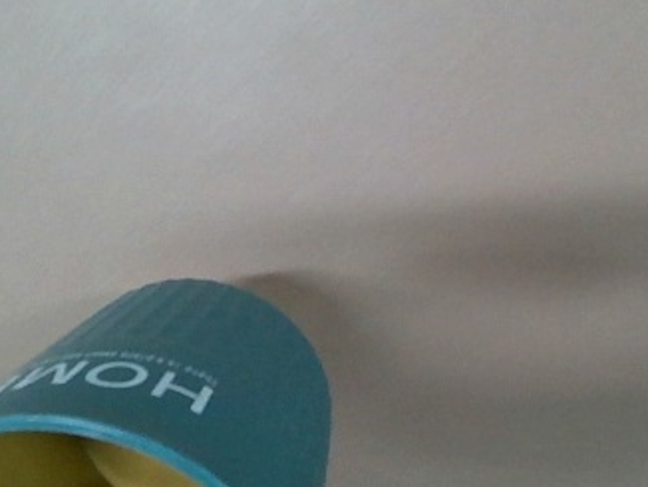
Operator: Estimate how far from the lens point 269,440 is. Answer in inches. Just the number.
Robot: 5.5
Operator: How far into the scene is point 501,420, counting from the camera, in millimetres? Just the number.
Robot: 261
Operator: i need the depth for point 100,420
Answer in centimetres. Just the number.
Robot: 11.9
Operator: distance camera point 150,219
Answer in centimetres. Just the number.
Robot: 26.0
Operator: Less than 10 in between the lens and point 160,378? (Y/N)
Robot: Y
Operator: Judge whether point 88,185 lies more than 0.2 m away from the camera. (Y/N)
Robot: Y
